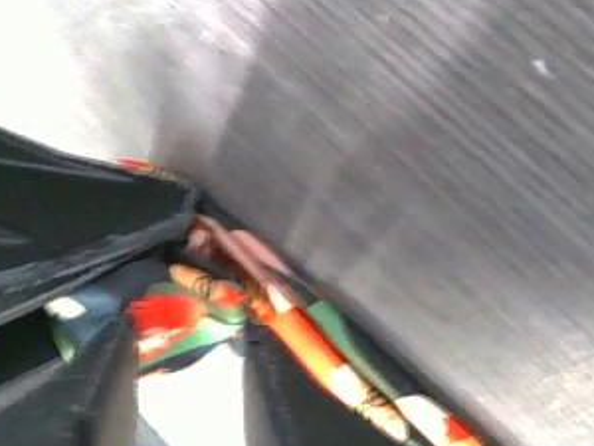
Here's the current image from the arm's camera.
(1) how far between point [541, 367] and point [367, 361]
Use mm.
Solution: 37
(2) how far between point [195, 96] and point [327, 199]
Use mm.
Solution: 34
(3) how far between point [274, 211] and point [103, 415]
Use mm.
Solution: 66
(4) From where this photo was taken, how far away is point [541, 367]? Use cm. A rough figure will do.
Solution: 13
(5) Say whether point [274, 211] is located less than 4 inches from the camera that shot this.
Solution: no
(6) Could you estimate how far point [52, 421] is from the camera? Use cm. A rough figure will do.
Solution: 9
